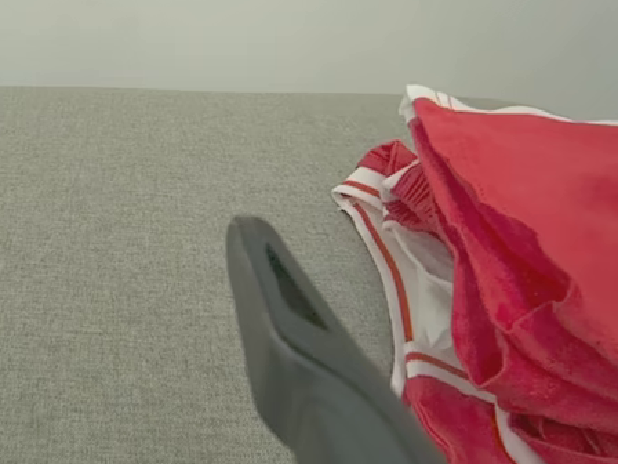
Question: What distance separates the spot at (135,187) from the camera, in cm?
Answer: 32.9 cm

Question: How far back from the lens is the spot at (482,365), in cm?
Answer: 20.8 cm

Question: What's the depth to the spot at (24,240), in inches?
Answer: 10.9 in

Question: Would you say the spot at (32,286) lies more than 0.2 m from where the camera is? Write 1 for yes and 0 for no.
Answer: 1

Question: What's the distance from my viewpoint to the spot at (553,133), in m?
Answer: 0.286 m

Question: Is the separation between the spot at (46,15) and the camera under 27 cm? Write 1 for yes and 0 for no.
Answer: 0

